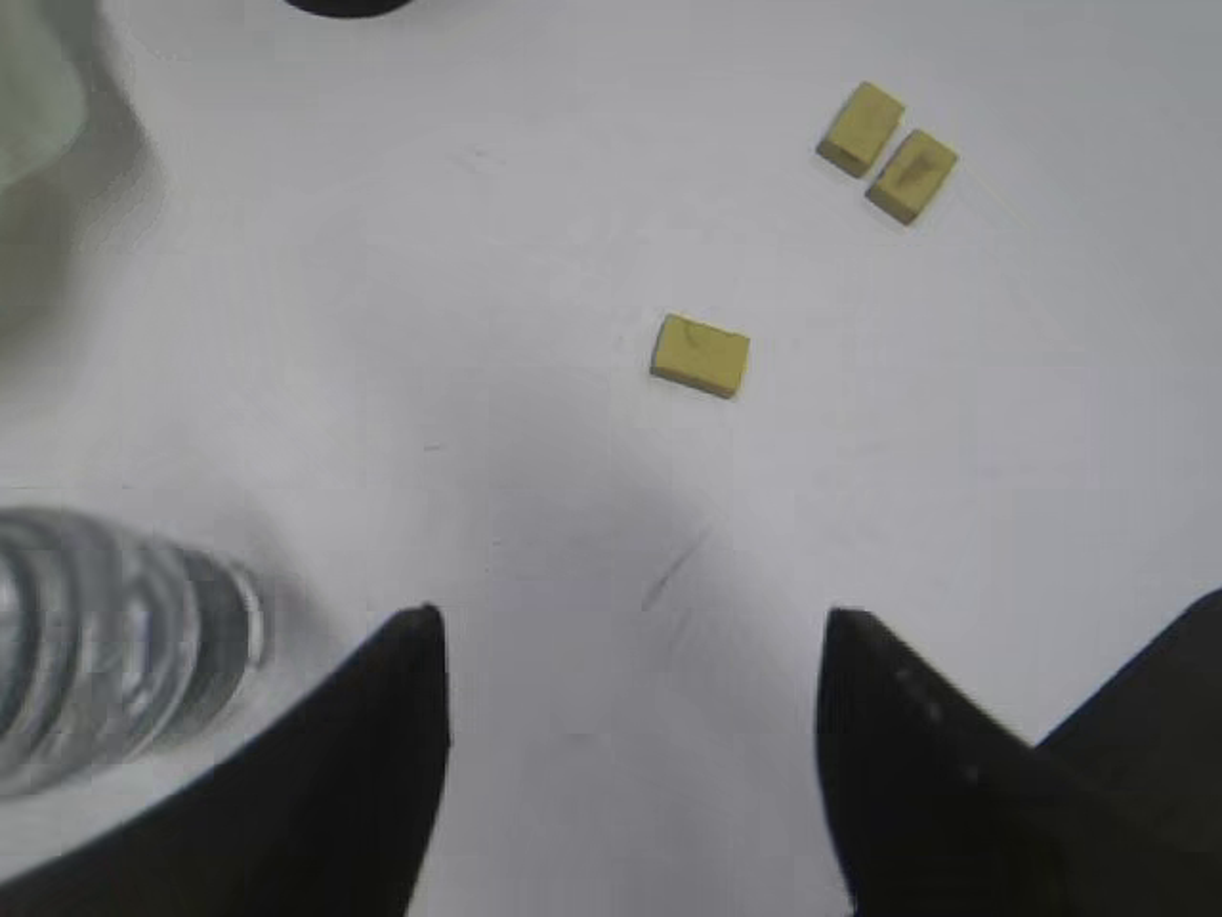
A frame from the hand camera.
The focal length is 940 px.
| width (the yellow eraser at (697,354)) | 3.2 cm |
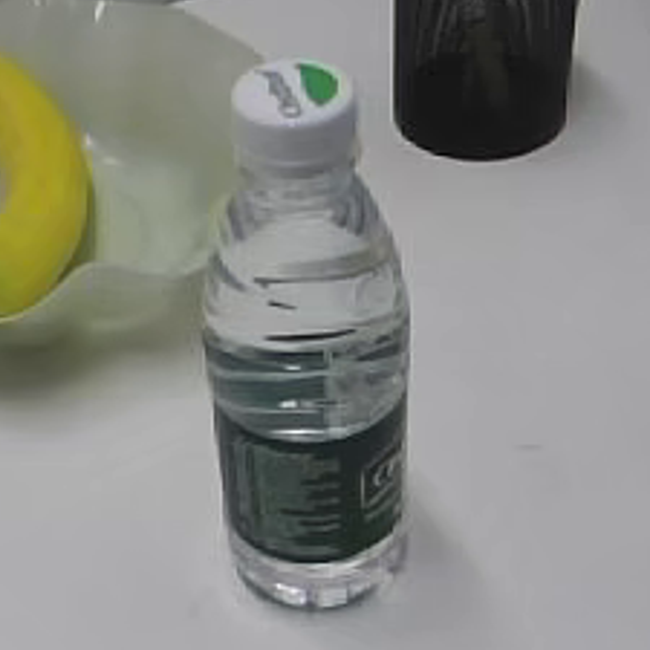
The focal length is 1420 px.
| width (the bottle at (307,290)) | 5.4 cm |
